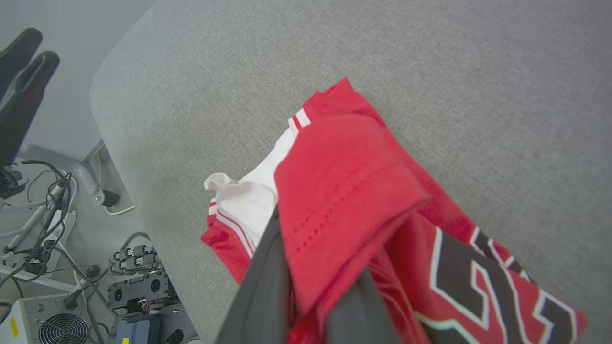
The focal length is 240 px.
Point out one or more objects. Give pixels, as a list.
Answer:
- garment [344, 181]

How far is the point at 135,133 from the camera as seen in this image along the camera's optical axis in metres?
0.310

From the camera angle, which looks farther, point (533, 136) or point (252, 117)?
point (252, 117)

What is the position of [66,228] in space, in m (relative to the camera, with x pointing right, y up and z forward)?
(-0.916, -0.227, 0.857)

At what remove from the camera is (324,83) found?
8.81 inches

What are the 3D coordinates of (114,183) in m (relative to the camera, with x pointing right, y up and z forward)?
(-0.698, -0.049, 0.838)

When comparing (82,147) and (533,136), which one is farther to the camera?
(82,147)

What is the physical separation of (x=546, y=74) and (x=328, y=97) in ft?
0.549

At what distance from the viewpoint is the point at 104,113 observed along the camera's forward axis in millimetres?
358

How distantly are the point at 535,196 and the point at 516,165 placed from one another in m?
0.023

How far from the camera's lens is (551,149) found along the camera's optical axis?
0.149 m

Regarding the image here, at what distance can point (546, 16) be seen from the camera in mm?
186

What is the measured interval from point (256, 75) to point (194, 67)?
0.104 meters

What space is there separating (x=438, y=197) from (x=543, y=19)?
0.194m

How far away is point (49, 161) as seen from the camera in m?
0.782

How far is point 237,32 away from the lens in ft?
0.964

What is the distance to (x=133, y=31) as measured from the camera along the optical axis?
41.1 centimetres

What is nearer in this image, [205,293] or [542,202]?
[542,202]
